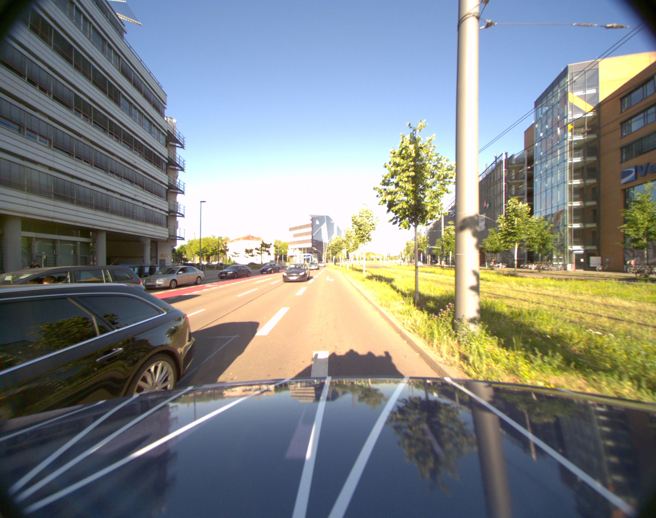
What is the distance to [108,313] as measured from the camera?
6.85ft

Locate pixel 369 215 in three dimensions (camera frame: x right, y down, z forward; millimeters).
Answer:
(3220, -3721, 18570)

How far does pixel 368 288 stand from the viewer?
37.6ft

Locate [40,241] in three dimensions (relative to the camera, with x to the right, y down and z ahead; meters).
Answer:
(-19.33, -1.35, 15.43)

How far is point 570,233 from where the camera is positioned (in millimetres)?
35173

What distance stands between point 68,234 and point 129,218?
197 inches

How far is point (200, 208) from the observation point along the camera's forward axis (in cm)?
2599

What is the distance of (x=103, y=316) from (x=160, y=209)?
103ft

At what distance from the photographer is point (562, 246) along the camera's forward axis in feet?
112

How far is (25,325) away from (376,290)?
33.0 feet

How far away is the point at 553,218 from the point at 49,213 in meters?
57.5

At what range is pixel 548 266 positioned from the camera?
3499 cm

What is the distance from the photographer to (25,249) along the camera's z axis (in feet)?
48.3

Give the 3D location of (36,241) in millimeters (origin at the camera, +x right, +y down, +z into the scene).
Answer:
(-19197, -1327, 15114)

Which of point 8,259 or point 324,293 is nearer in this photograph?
point 324,293

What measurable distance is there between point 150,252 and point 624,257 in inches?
2252

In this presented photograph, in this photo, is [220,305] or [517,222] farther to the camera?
[517,222]

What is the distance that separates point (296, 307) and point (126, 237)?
2707cm

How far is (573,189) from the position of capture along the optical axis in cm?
3285

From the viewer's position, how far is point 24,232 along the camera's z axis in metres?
14.5

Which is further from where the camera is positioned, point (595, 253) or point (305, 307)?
point (595, 253)

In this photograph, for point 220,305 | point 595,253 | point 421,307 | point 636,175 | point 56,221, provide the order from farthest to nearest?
point 595,253, point 636,175, point 56,221, point 220,305, point 421,307

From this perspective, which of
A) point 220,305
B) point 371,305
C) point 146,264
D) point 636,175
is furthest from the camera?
point 636,175
